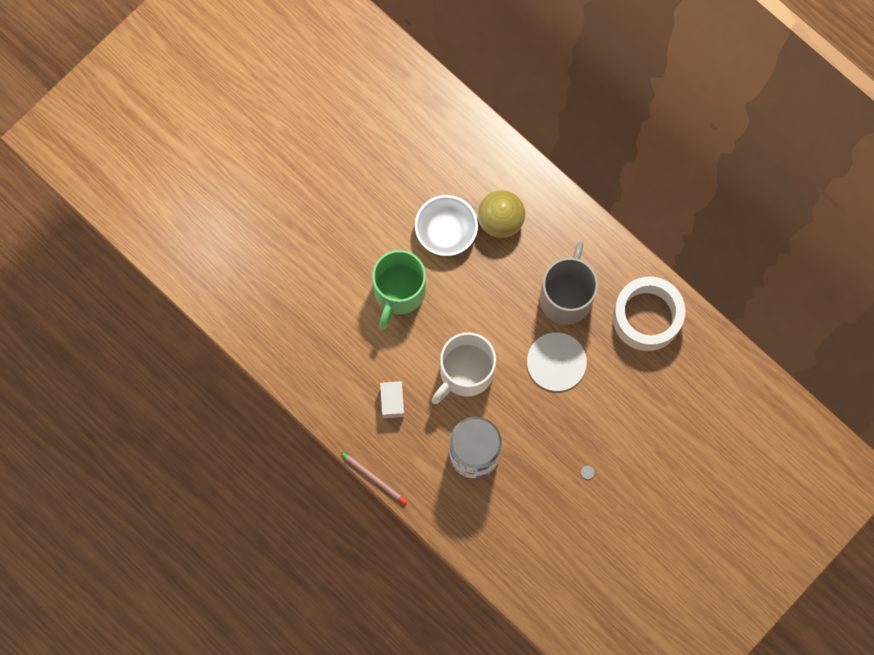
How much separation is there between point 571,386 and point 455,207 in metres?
0.324

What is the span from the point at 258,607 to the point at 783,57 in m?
1.643

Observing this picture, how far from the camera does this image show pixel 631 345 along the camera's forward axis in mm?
2806

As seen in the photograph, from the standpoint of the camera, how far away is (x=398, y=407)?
276.0cm

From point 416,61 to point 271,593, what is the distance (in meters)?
1.210

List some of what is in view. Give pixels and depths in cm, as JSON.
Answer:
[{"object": "mug", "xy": [398, 284], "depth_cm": 283.0}, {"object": "can", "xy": [475, 447], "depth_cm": 266.9}]

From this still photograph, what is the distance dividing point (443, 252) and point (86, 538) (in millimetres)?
1199

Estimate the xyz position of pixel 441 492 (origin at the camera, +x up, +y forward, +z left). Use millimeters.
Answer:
(-242, 2765, -6)

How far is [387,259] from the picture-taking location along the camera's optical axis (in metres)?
2.783

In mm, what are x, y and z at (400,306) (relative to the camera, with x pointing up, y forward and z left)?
(31, 2777, 53)

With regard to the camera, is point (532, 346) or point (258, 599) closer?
point (532, 346)

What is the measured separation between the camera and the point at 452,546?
9.015 ft

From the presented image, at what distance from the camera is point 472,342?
278.9 centimetres

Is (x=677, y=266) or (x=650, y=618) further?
(x=677, y=266)

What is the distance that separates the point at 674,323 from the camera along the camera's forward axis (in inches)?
109.18

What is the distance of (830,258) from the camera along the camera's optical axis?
2.963m

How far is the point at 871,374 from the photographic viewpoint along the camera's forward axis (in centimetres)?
324.3

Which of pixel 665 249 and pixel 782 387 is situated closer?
pixel 782 387
